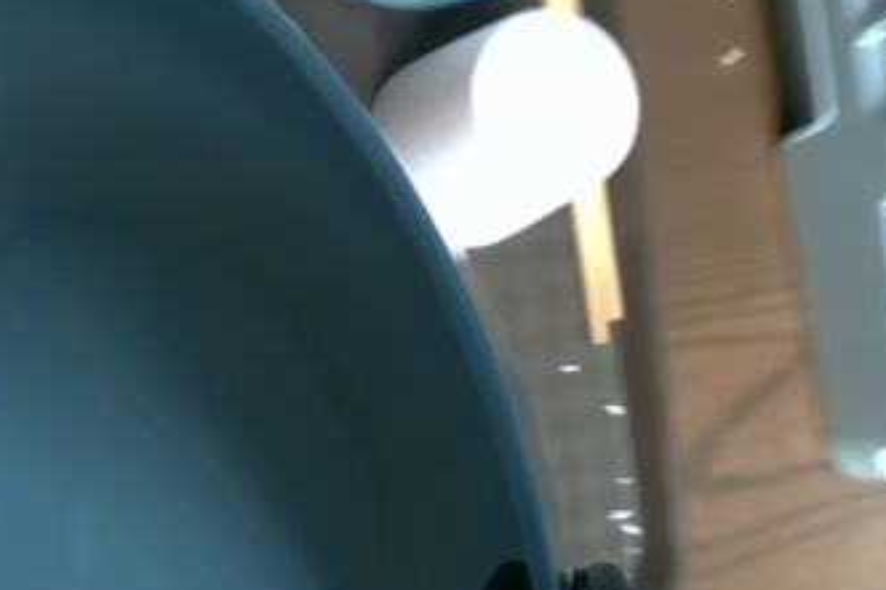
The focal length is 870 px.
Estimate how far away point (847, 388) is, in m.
0.407
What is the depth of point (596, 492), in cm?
36.1
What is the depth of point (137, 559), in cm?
13.8
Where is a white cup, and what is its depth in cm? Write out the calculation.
Location: (508, 110)
Edges: (472, 36), (564, 205)
Apparent size = sqrt((564 - 472)^2 + (205 - 36)^2) = 192 px
Physical size ≈ 6.0 cm
Depth = focal length * physical size / apparent size = 870 * 6.0 / 192 = 27.2 cm
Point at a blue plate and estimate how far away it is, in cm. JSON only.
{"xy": [110, 497], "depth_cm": 13.8}
